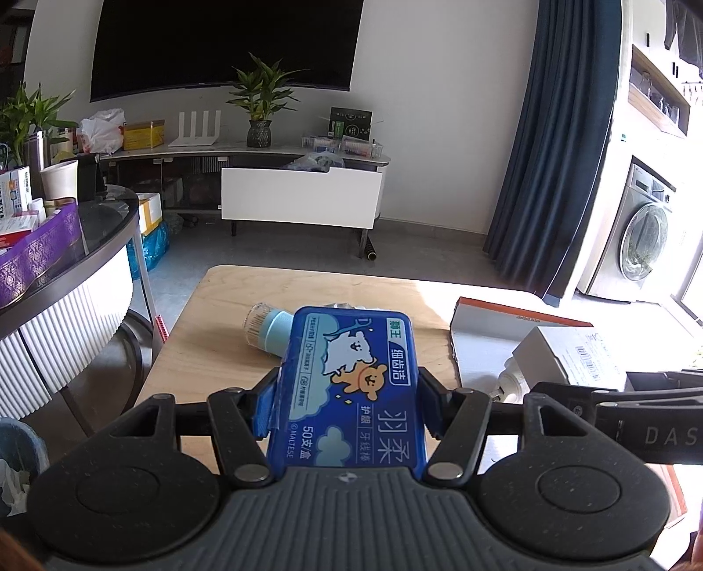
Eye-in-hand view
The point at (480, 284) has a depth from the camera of 140 centimeters.
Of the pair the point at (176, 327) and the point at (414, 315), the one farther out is the point at (414, 315).
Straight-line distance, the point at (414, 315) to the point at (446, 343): 6 centimeters.
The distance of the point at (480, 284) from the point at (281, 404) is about 143 centimeters.
